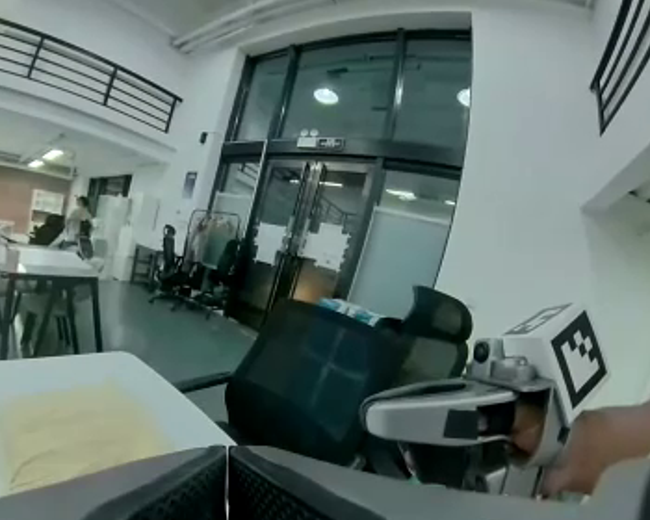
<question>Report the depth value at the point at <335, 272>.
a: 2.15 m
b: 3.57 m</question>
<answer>b</answer>
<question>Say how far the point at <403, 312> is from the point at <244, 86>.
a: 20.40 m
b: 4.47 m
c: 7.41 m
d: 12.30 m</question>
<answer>b</answer>
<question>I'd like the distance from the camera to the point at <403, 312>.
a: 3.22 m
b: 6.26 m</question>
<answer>a</answer>
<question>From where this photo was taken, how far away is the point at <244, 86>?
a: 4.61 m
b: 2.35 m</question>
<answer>a</answer>
